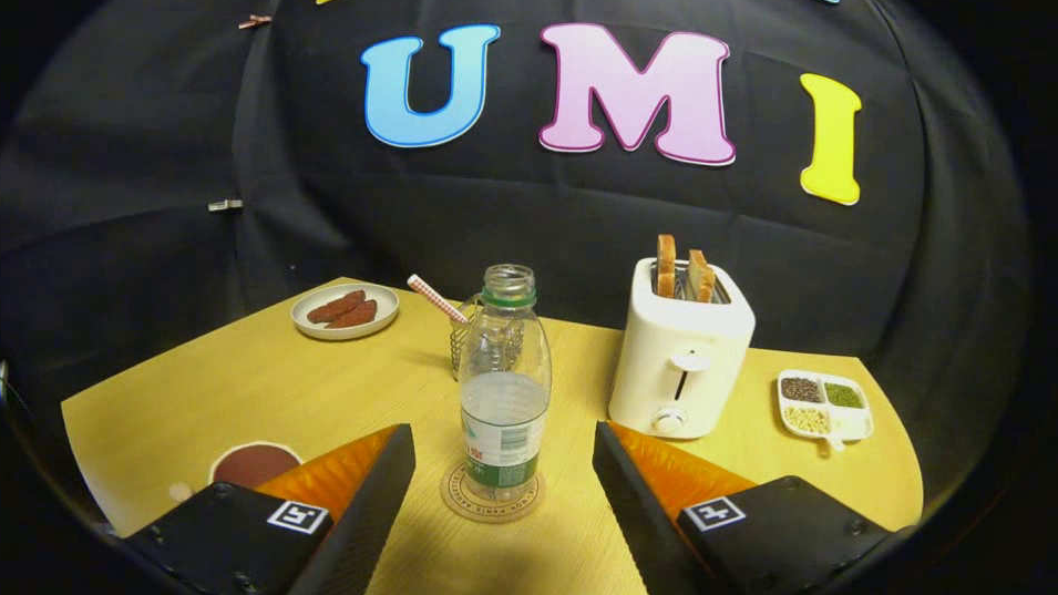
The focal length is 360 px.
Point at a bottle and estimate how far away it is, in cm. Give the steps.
Position in the image: (504, 363)
Edges: (459, 383), (551, 383)
Apparent size = 551 - 459 = 92 px
Real size ≈ 5.3 cm
Depth = focal length * real size / apparent size = 360 * 5.3 / 92 = 20.7 cm
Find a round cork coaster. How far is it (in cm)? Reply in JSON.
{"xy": [484, 510], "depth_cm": 23.1}
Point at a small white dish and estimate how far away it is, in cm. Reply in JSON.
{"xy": [387, 314], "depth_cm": 61.3}
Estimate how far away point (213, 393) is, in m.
0.36
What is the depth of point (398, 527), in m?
0.21
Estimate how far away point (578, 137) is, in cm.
56.1
